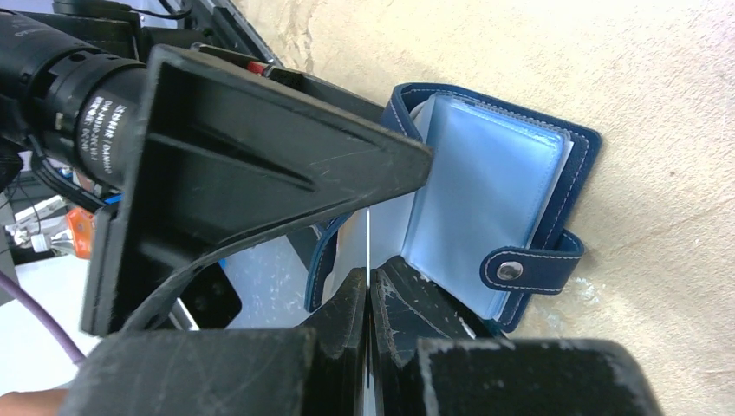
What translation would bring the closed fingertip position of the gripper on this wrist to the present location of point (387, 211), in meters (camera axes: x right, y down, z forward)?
(0.008, -0.027, 0.033)

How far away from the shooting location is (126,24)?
0.30m

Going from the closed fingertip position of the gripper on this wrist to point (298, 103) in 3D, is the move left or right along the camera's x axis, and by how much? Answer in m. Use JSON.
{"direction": "left", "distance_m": 0.020}

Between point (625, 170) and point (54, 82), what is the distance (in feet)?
0.74

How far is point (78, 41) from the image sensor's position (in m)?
0.17

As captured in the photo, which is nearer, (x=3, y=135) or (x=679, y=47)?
(x=679, y=47)

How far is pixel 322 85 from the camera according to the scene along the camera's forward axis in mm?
202

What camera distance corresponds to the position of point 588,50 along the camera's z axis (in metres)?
0.14

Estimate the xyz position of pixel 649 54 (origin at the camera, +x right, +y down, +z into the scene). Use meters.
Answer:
(0.092, -0.054, 0.125)

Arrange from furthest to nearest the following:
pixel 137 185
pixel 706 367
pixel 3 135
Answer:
pixel 3 135 > pixel 706 367 > pixel 137 185

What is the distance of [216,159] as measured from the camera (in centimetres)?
11.5

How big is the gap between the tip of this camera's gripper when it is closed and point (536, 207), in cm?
7.3

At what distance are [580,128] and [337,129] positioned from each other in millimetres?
94

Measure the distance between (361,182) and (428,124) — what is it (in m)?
0.07

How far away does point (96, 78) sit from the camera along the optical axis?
0.489ft

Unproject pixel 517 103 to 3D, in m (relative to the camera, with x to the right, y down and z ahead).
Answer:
(0.063, -0.048, 0.163)

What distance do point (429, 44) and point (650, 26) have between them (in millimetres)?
97

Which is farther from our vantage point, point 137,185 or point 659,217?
point 659,217

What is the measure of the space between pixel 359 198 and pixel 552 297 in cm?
11.0

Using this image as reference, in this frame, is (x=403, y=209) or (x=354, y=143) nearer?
(x=354, y=143)

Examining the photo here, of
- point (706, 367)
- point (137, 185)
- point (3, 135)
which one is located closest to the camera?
point (137, 185)

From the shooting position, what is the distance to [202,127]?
11.3cm

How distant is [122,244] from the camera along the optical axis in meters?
0.12

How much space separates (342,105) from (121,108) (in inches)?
3.93

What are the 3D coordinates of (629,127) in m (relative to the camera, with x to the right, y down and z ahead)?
(0.092, -0.031, 0.134)

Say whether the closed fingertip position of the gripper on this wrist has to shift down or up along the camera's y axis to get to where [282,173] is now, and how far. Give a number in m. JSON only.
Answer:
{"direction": "up", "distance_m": 0.038}

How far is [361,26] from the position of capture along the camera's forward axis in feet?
0.74
